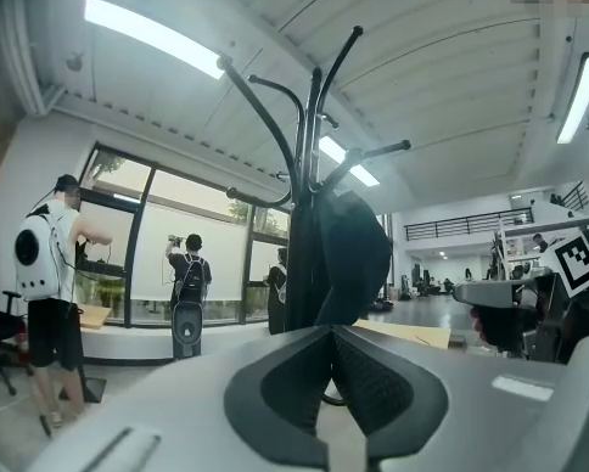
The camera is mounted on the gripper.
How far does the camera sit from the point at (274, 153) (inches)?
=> It's roughly 99.1 in from the lens.
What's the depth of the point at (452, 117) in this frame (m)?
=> It's roughly 1.304 m from the lens.
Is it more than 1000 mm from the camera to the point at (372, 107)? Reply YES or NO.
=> YES
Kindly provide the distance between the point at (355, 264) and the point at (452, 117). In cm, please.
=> That's roughly 230.1 cm.
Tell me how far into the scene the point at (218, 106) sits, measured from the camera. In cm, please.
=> Roughly 172.5 cm.
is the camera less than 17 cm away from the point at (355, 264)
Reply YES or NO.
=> NO
